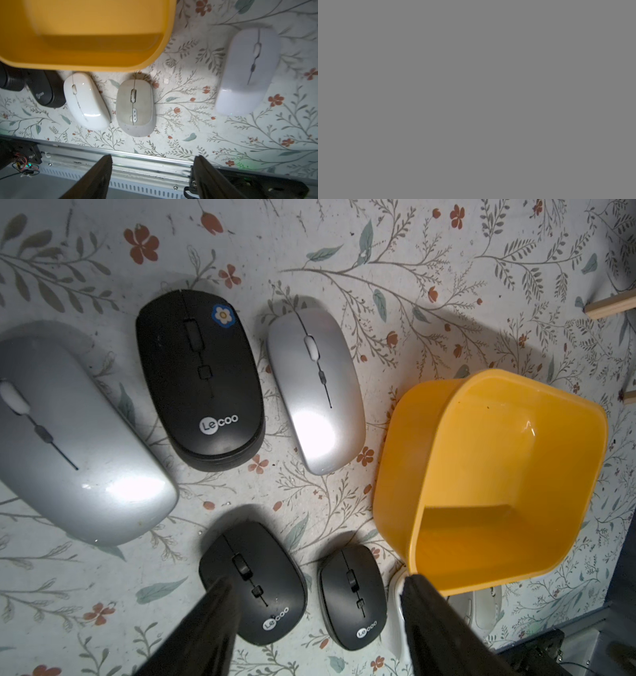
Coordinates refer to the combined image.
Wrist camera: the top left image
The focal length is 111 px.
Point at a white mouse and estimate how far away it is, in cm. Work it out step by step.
Location: (247, 72)
Opposite edges: (224, 66), (272, 77)
Size in the image = √((272 - 224)² + (77 - 66)²) = 49 px
True size ≈ 6.0 cm
Distance = focal length · true size / size in the image = 111 · 6.0 / 49 = 13.6 cm
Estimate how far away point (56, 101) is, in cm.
20.9
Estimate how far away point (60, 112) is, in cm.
25.0
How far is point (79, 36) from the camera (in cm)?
18.3
